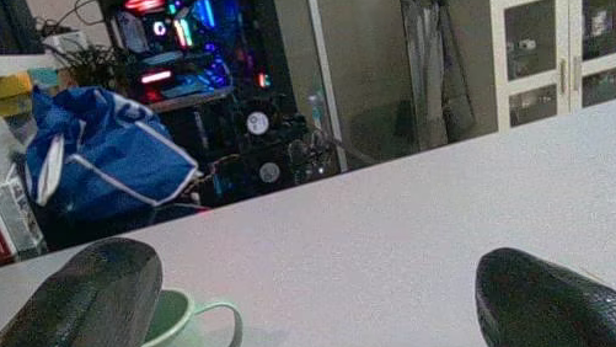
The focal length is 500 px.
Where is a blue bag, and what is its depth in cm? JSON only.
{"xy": [105, 160], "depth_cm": 82.1}
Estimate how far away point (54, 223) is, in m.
0.831
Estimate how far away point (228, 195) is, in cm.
108.4
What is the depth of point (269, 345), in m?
0.403
